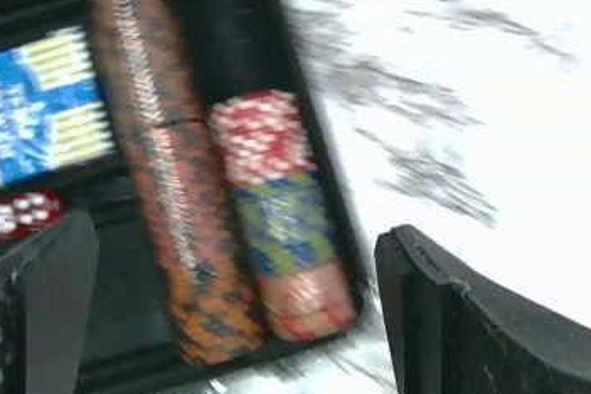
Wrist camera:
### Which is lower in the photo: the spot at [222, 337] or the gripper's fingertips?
The spot at [222, 337] is lower in the photo.

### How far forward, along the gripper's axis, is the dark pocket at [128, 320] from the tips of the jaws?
About 7.2 centimetres along the axis.

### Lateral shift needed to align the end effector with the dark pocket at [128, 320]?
Something like 6.4 centimetres left.

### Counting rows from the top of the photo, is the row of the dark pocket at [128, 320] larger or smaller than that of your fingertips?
The row number is larger for the dark pocket at [128, 320].

